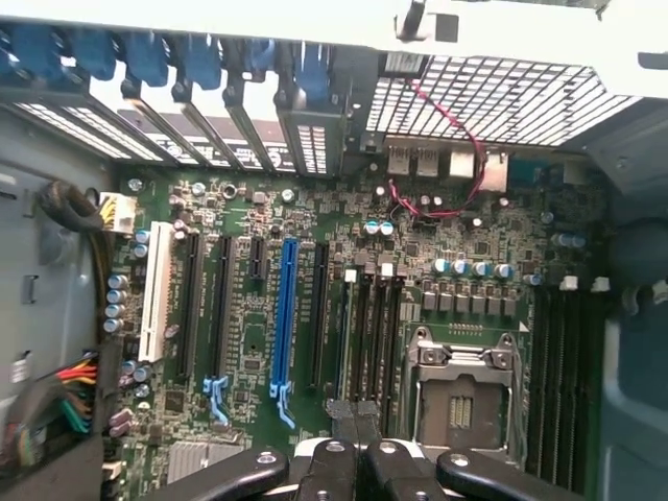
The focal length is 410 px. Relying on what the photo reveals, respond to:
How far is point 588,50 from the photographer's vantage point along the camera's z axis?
0.122 metres

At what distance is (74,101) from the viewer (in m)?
0.169

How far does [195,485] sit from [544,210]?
10.49 inches

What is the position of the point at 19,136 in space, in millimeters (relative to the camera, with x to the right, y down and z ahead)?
(-147, -56, 191)

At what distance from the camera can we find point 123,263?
0.873ft

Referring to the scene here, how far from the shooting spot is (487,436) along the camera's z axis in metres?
0.260

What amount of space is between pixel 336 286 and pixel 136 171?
152 mm

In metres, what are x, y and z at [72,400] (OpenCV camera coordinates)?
(-0.144, 0.080, 0.224)

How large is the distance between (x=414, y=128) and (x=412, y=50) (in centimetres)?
10.8

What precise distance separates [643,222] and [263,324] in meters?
0.236

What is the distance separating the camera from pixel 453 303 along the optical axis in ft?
0.871

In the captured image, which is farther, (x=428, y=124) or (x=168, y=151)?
(x=168, y=151)

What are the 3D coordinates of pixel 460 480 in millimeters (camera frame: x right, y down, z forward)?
(26, 45, 82)

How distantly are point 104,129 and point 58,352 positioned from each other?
12.7 centimetres

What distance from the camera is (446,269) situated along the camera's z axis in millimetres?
267

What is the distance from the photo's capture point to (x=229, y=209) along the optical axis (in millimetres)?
269

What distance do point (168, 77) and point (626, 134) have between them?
20.7 centimetres

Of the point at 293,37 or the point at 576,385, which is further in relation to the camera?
the point at 576,385

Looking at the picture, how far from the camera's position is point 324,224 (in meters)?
0.269

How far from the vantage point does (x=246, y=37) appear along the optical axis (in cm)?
12.1

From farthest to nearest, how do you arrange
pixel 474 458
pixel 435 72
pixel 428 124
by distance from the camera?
pixel 428 124 → pixel 435 72 → pixel 474 458

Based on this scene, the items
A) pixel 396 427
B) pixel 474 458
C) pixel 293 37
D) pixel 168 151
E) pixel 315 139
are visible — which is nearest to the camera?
pixel 474 458

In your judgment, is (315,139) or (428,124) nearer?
(315,139)
